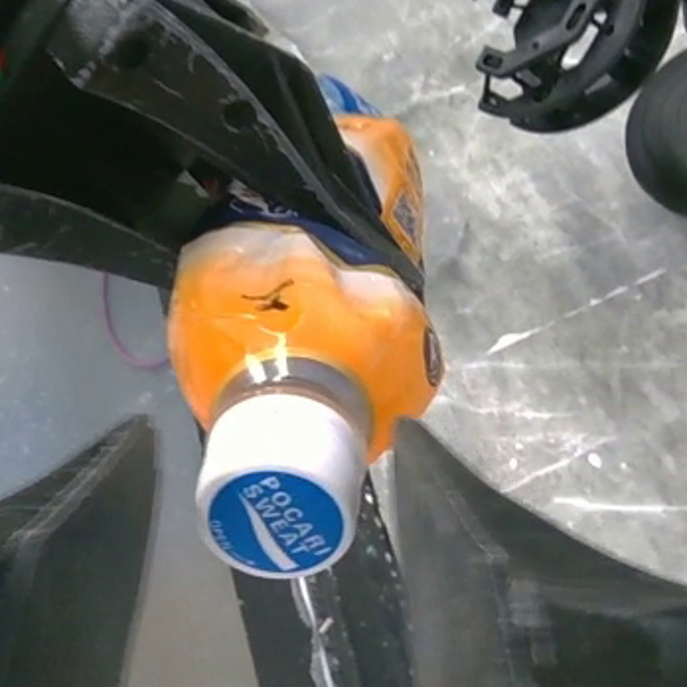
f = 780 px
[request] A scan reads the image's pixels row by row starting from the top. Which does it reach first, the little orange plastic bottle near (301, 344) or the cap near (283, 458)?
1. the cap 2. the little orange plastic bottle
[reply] 2. the little orange plastic bottle
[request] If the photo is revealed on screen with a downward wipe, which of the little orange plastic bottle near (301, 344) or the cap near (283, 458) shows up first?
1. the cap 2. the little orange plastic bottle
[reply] 2. the little orange plastic bottle
